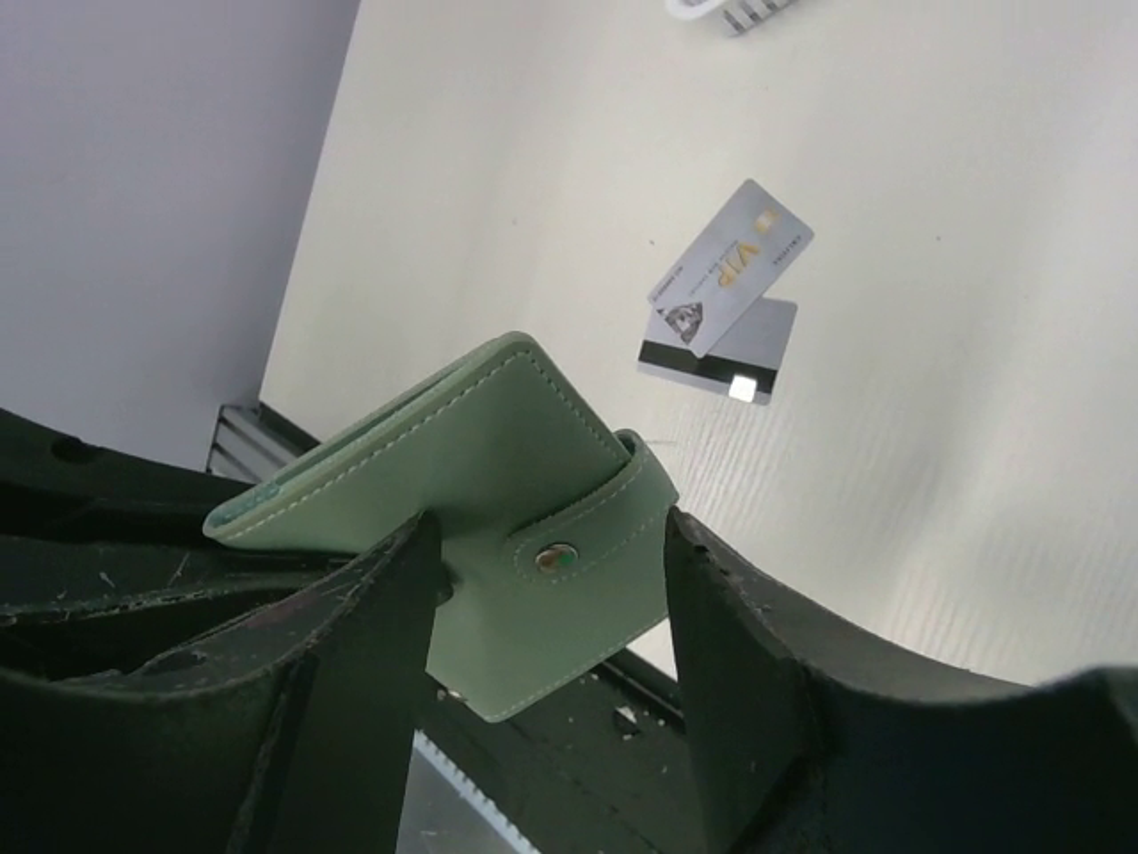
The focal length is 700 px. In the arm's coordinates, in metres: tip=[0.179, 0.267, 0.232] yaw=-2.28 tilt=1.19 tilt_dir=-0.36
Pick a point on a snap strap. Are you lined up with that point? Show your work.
Snap strap: at (578, 543)
Where the gripper would land if lowered straight down: (567, 528)
Offset right in the picture ≈ -0.002 m
Offset up in the picture ≈ -0.003 m
Picture right, in the arm's axes = (cos(yaw), sin(yaw)) = (cos(-2.28), sin(-2.28)) = (-0.651, -0.759)
Picture up, in the arm's axes = (-sin(yaw), cos(yaw)) = (0.759, -0.651)
Move = offset right × picture right + offset up × picture up = -0.002 × (-0.651, -0.759) + (-0.003) × (0.759, -0.651) = (-0.001, 0.003) m
Goal = tip + move = (0.179, 0.267) + (-0.001, 0.003) = (0.178, 0.270) m
Distance to move = √((-0.001)² + 0.003²) = 0.003 m
Lined up (within 0.02 m)? 0.003 < 0.02, so yes
